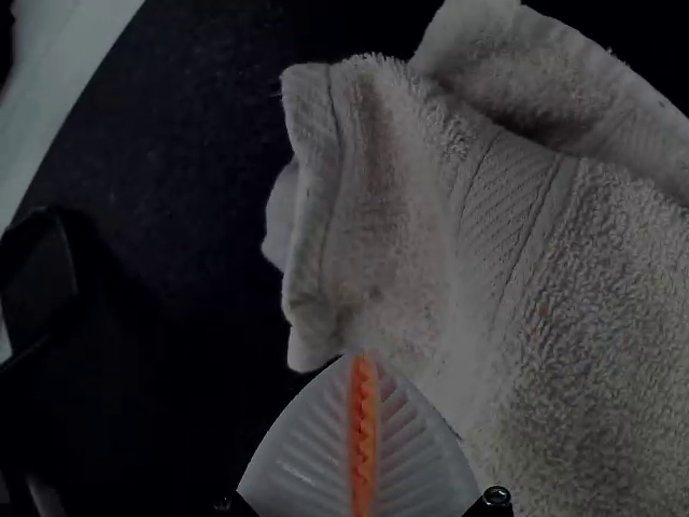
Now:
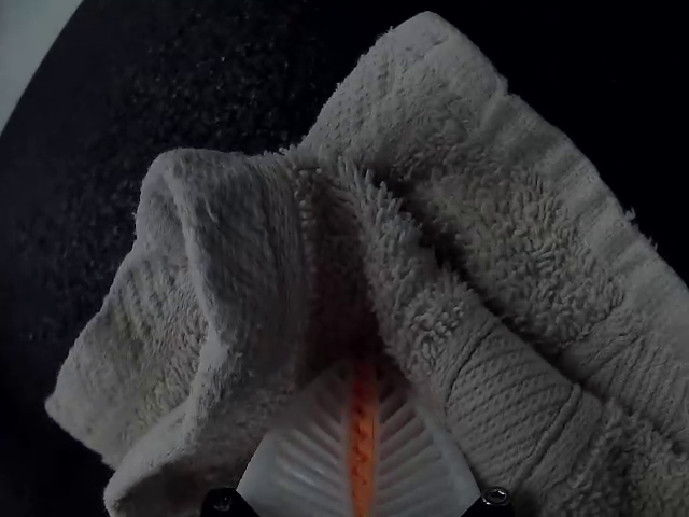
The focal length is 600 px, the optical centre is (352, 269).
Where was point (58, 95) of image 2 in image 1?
[170, 31]
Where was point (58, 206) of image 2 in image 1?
[191, 109]
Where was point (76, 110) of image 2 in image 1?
[198, 39]
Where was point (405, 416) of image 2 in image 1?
moved
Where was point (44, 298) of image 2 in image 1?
[182, 181]
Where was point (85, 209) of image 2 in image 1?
[226, 106]
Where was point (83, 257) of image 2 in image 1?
[229, 140]
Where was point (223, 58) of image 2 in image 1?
out of view
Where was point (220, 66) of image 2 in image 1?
out of view
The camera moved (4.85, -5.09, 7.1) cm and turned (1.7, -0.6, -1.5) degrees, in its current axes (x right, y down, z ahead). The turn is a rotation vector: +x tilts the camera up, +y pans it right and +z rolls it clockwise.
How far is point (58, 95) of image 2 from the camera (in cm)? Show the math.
In image 1: (170, 31)
Lens distortion: too large to triangulate
Estimated depth ~ 26.6 cm
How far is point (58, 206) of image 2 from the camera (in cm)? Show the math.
In image 1: (191, 109)
Lens distortion: too large to triangulate
Estimated depth ~ 23.1 cm
